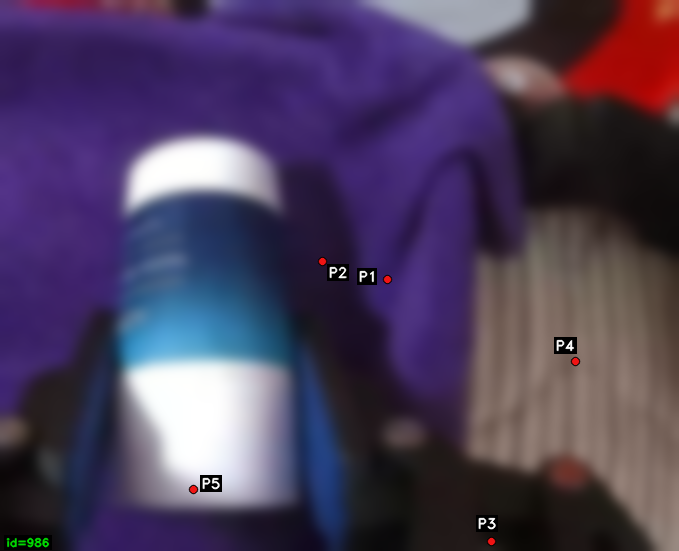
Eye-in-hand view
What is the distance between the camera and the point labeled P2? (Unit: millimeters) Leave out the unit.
142

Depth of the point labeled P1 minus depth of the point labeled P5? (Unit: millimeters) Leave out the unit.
47

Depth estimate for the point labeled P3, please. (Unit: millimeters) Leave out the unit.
76

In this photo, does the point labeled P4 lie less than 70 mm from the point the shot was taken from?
Nope

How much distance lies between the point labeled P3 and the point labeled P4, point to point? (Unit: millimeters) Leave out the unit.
88

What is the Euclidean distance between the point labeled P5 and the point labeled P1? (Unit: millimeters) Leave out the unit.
69

